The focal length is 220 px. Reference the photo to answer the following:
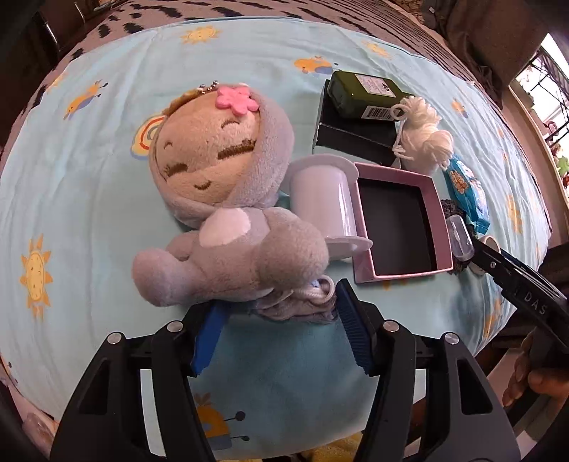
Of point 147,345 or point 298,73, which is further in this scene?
point 298,73

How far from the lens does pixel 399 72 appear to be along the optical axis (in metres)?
0.24

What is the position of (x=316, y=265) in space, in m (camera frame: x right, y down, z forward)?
(0.010, 0.011, 0.065)

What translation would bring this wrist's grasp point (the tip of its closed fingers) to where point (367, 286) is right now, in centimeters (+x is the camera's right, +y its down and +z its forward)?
(5.4, 0.3, 0.2)

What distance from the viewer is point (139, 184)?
12.6 centimetres

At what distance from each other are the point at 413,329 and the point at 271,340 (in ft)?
0.34

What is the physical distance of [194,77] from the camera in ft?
0.55

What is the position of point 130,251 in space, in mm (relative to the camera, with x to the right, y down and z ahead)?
(-97, 14, 113)

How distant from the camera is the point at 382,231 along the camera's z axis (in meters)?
0.14

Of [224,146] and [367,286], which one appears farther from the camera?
[367,286]

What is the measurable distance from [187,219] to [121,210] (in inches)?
2.75

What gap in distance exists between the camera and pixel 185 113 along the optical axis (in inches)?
3.25

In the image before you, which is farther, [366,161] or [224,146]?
[366,161]

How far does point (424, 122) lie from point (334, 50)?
0.658ft

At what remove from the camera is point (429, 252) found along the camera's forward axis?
0.14 m

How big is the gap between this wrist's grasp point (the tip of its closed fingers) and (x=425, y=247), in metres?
0.11

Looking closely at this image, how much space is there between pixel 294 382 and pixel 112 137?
0.767 ft

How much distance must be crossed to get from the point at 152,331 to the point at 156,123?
0.16m

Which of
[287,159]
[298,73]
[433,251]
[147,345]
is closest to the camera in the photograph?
[147,345]

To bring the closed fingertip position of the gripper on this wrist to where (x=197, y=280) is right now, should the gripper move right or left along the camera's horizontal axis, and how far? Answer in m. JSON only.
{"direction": "left", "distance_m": 0.033}

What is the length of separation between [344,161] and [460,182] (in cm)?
14.3

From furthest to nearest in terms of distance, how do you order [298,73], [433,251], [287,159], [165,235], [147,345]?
[298,73] > [433,251] > [165,235] > [287,159] > [147,345]

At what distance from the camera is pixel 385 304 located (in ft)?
0.43

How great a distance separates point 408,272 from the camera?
0.444ft

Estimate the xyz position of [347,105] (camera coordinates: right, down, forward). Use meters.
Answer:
(0.047, -0.093, 0.141)

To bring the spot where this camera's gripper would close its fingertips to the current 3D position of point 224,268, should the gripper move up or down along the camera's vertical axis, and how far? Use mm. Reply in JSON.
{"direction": "up", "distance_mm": 20}

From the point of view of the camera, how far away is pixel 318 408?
0.10 m
